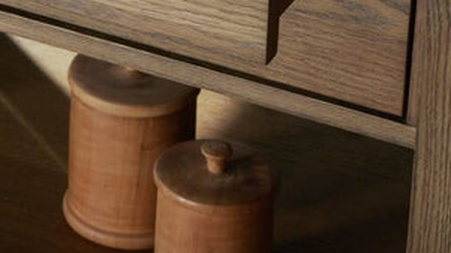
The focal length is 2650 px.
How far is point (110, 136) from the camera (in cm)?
246.2
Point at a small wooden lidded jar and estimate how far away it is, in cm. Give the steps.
Position in the image: (120, 148)
Endpoints: (107, 244), (131, 69)
Size in the image = sqrt((131 - 107)**2 + (244 - 69)**2) = 177 px
True size ~ 16.5 cm
Depth = focal length * true size / size in the image = 2650 * 16.5 / 177 = 247.0 cm
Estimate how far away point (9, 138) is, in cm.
268.0
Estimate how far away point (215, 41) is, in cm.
189.7
